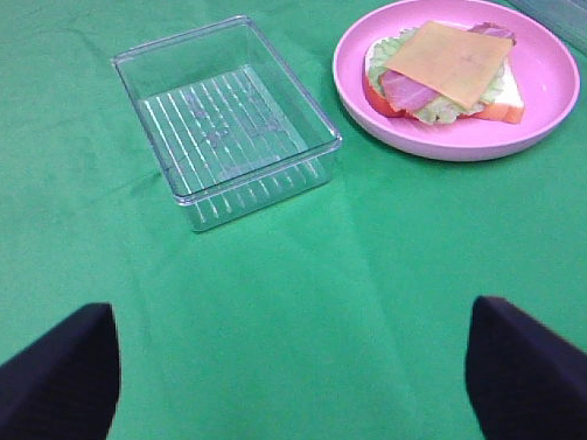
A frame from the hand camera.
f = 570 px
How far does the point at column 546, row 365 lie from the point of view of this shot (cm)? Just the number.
9.1

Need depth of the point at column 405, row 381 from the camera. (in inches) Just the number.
14.5

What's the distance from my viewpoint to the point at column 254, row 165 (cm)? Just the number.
48.3

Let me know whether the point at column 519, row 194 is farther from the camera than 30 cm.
yes

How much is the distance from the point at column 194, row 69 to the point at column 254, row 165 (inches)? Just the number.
5.2

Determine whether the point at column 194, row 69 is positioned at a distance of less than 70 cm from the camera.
yes

